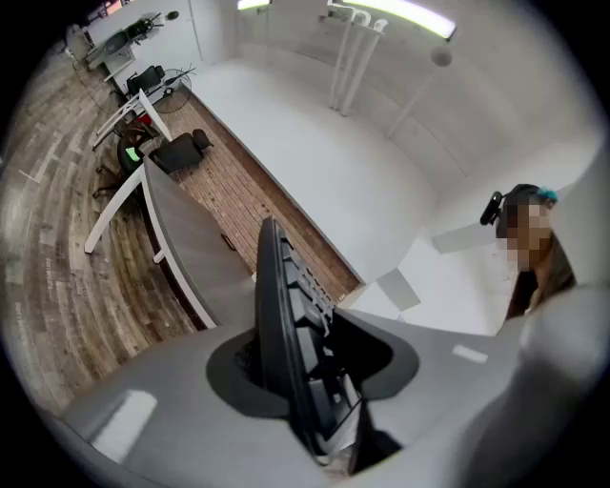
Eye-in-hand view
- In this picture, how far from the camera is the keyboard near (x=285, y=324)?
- 7.3 centimetres
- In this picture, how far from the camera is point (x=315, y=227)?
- 120.4 centimetres
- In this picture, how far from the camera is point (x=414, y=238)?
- 109.4 centimetres
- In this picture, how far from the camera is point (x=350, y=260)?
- 114.0 centimetres
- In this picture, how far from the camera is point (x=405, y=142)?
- 141.4 centimetres
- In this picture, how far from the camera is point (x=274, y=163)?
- 123.2 centimetres
